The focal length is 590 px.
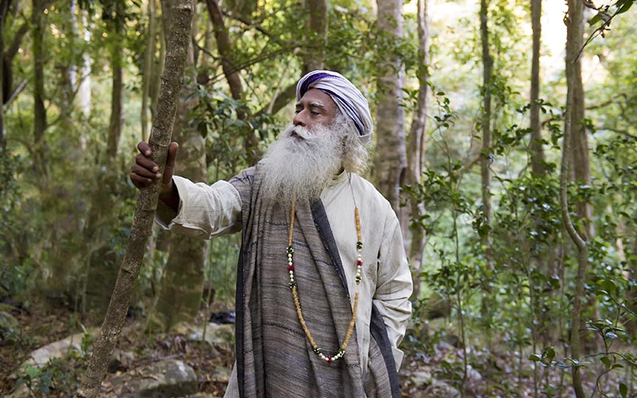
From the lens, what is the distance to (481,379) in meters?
5.36

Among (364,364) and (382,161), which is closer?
(364,364)

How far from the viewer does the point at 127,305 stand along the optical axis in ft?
5.85

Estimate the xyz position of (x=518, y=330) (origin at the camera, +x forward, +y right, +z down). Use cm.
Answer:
(487, 164, 108)

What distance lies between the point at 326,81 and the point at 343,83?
0.24 feet

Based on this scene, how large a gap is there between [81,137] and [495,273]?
8205 mm

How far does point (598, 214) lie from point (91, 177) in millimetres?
7424

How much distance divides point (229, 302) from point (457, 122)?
8.91 metres

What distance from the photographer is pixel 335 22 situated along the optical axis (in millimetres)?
6797

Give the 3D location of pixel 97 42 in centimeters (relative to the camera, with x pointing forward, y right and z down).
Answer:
(1055, -392, -278)

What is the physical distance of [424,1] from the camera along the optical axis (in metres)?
8.05

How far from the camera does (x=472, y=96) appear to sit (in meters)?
14.2

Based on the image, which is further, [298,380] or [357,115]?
[357,115]

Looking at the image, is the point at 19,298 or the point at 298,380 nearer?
the point at 298,380

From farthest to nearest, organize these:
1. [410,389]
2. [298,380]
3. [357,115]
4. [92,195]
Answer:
1. [92,195]
2. [410,389]
3. [357,115]
4. [298,380]

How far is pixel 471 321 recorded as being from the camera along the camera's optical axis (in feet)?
19.1

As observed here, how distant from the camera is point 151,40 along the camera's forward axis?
7.31 m

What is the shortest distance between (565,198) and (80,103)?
44.7 ft

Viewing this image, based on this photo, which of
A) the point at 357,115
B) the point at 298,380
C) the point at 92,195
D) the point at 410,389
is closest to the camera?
the point at 298,380

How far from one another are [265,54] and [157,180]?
14.9 feet

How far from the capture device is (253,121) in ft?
14.8

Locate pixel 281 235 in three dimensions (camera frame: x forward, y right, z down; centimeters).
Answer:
(223, -14, 14)

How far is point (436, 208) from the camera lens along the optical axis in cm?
427
